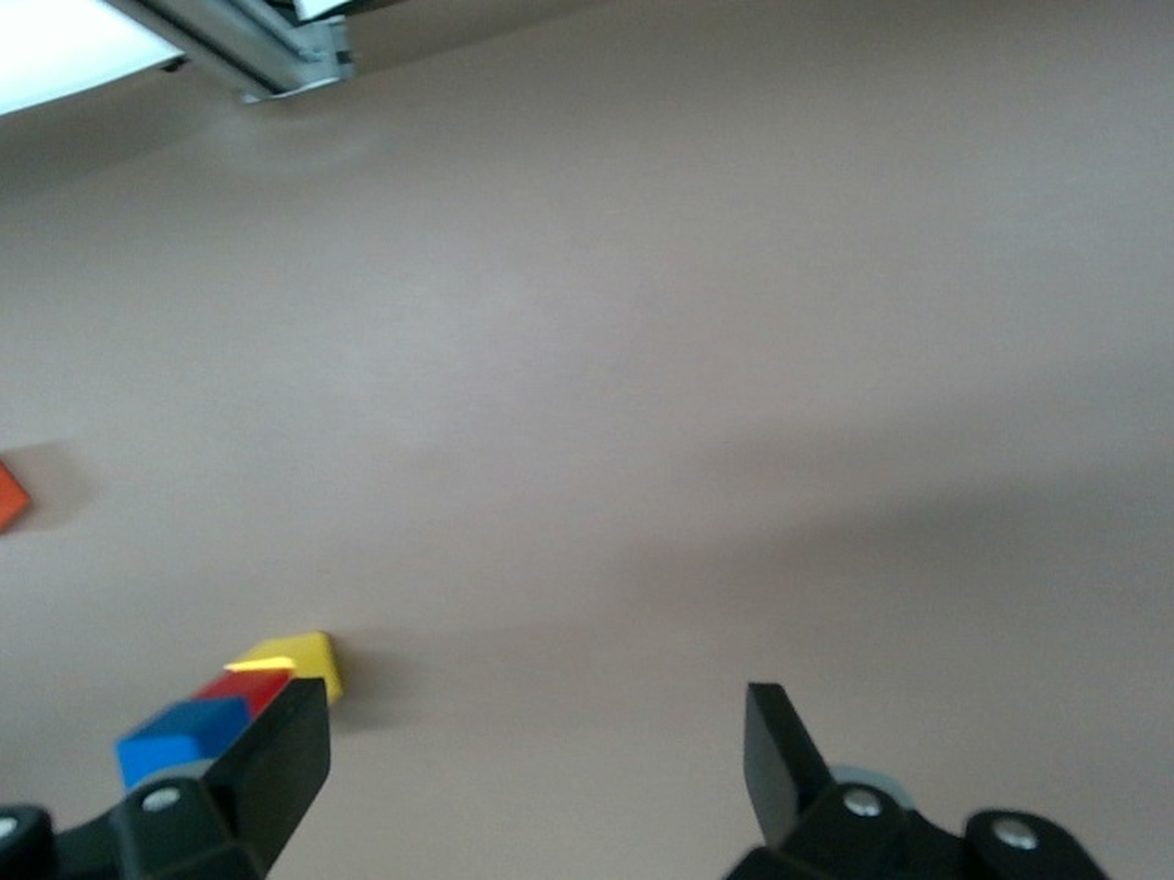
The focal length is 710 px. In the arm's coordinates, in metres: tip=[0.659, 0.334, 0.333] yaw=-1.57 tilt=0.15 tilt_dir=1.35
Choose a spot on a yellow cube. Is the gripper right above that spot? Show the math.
Yellow cube: pixel (303, 657)
Spot straight below the gripper: (642, 489)
Offset right in the image ≈ -0.240 m
Offset up in the image ≈ -0.119 m
Image right, in the arm's axes = (cos(yaw), sin(yaw)) = (cos(-1.57), sin(-1.57)) = (0.001, -1.000)
Image up, in the arm's axes = (-sin(yaw), cos(yaw)) = (1.000, 0.001)
Move = offset right × image right + offset up × image up = -0.240 × (0.001, -1.000) + (-0.119) × (1.000, 0.001) = (-0.119, 0.240) m
Goal = tip + move = (0.659, 0.334) + (-0.119, 0.240) = (0.540, 0.574) m
Distance to move = √((-0.119)² + 0.240²) = 0.268 m
Lined up (within 0.02 m)? 0.268 ≥ 0.02, so no
